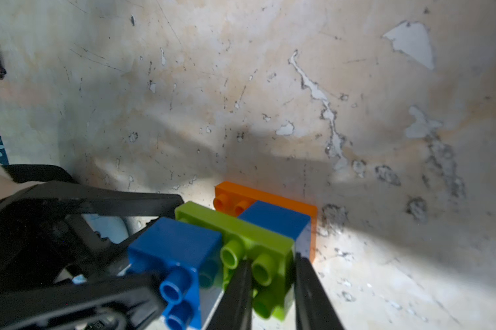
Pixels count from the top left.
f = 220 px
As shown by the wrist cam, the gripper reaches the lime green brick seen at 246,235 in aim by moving up.
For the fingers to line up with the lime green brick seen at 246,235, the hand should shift 0.3 in left.
